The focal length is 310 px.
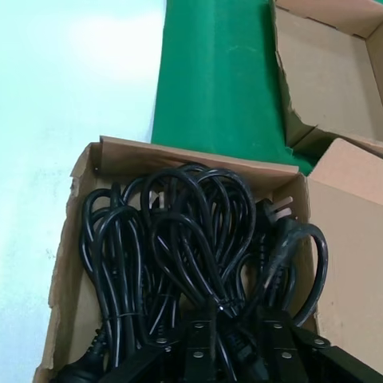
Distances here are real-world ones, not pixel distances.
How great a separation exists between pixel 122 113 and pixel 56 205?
11.3 cm

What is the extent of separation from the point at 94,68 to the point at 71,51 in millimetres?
29

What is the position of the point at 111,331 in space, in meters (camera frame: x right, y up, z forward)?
(-0.054, -0.095, 0.214)

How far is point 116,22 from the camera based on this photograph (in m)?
0.362

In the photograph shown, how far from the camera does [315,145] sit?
1.108ft

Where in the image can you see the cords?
(188, 232)

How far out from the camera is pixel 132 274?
23.1 centimetres

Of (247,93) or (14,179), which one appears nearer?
(14,179)

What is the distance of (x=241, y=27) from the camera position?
0.406m

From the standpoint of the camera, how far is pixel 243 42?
39.7 centimetres

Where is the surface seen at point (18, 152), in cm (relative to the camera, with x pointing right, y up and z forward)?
(-15.1, 3.4, 28.2)

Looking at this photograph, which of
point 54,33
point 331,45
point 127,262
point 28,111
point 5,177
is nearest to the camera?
point 127,262

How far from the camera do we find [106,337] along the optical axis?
215mm

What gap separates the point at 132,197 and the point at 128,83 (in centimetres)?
13.9

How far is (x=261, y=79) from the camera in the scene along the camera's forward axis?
381 mm

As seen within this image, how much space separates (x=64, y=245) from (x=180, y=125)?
0.550 feet

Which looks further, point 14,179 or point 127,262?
point 14,179

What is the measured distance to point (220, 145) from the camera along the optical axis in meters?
0.329
